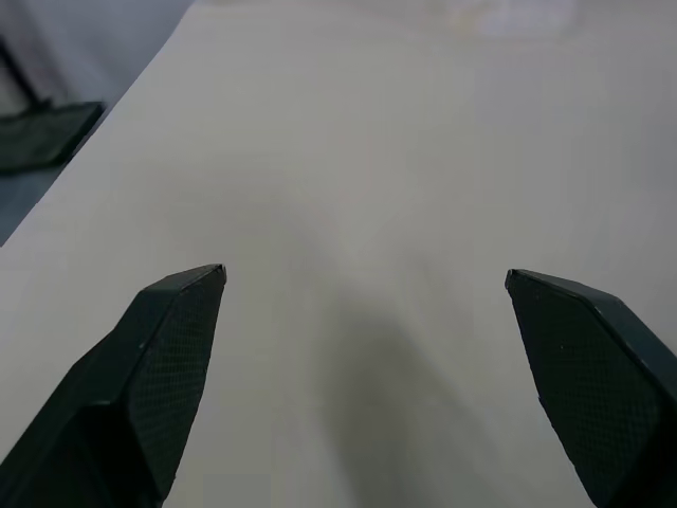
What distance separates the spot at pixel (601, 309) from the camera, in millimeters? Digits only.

70

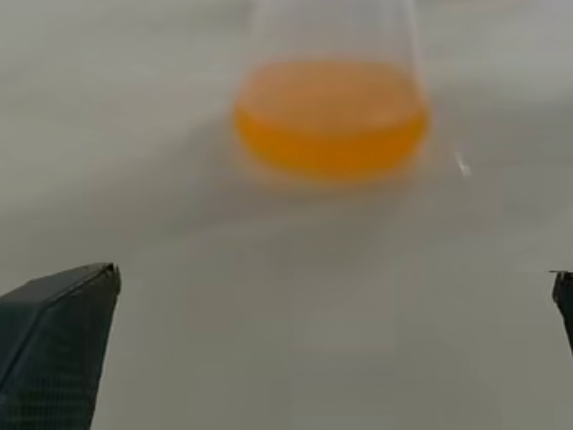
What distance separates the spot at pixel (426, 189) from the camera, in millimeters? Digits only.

256

